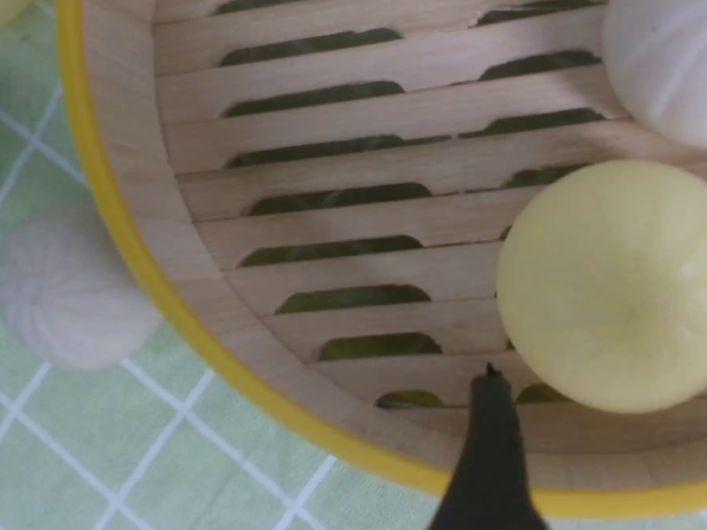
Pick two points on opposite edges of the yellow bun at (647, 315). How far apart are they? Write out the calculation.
Actual span ≈ 5.1 cm
Endpoints: (567, 177), (693, 395)
Apparent span = sqrt((693 - 567)^2 + (395 - 177)^2) = 252 px
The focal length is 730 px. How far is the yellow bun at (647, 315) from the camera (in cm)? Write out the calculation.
Distance from the camera = focal length * actual span / apparent span = 730 * 5.1 / 252 = 14.8 cm
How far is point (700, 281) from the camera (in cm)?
14.3
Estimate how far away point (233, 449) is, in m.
0.236
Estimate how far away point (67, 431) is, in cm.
25.2
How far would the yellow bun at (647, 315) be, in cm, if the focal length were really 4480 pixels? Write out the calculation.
Distance from the camera = focal length * actual span / apparent span = 4480 * 5.1 / 252 = 90.7 cm
